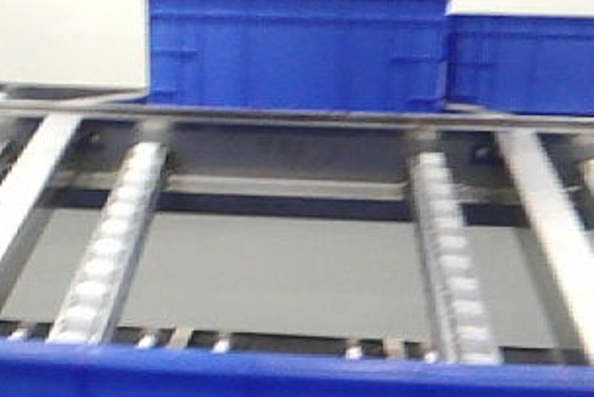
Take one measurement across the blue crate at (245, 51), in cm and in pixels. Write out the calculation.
Actual size ≈ 40.3 cm
Opposite edges: (150, 49), (445, 56)
Size in pixels = √((445 - 150)² + (56 - 49)²) = 295 px
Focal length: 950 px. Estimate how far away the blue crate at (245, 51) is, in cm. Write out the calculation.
Depth = focal length × actual size / size in pixels = 950 × 40.3 / 295 = 129.8 cm
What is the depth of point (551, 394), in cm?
37.5
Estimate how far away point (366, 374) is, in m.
0.380
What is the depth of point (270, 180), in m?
1.018
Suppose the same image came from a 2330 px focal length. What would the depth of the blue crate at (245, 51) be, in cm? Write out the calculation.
Depth = focal length × actual size / size in pixels = 2330 × 40.3 / 295 = 318.3 cm
